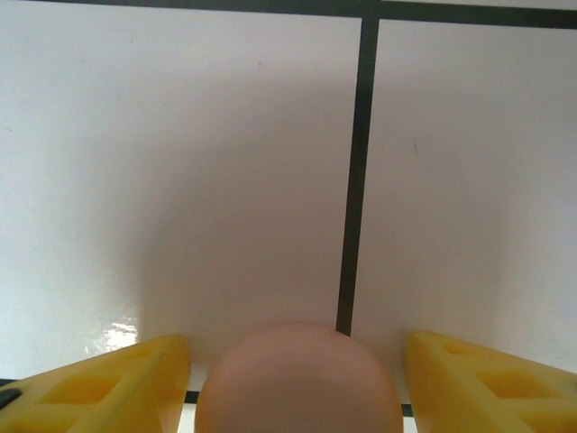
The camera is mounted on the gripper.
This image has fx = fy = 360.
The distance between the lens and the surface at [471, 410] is 6.1 centimetres.
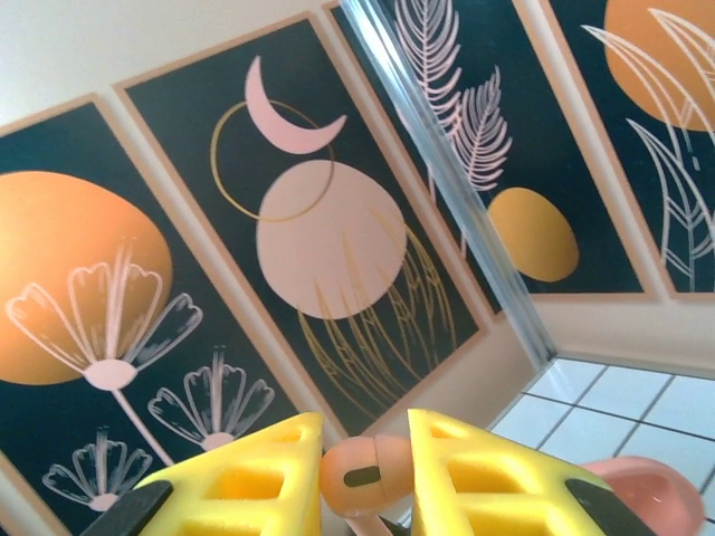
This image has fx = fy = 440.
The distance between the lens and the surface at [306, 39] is 70.4 centimetres.
